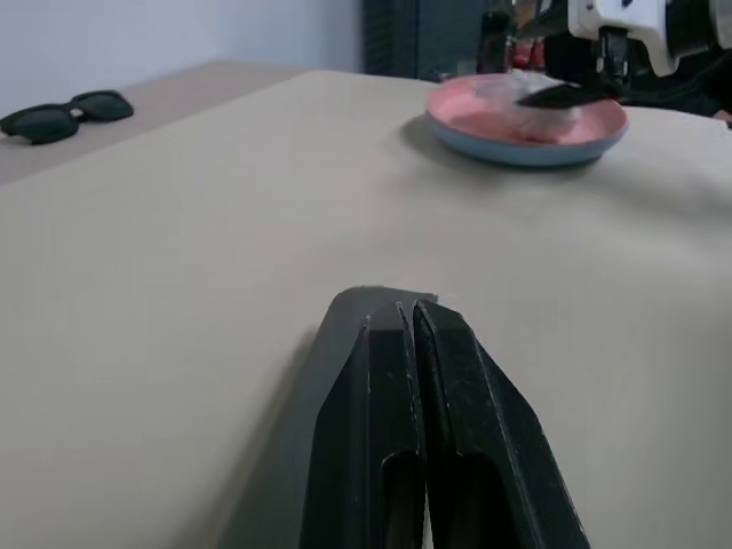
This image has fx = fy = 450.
(1) Which has the larger distance to the camera, point 399,422 or point 55,124?
a. point 55,124 b. point 399,422
Solution: a
(2) Distance of point 569,176 from the lens?
a. 703 mm b. 198 mm c. 1326 mm d. 373 mm
Solution: d
(3) What depth would a depth sensor at the camera report for point 478,167?
a. 387 mm b. 234 mm
Solution: a
(4) Can you tell how far point 20,120 is from the camera?
a. 468 mm b. 219 mm
Solution: a
(5) How far off is point 528,222 from whoever took this picture?
a. 145 mm b. 318 mm
Solution: b
(6) At what distance from the camera does point 283,379 appear?
a. 104 mm b. 211 mm
Solution: b
(7) Give the 3D distance separating point 478,167 and point 20,120.
a. 811 mm b. 470 mm c. 1400 mm d. 272 mm
Solution: b
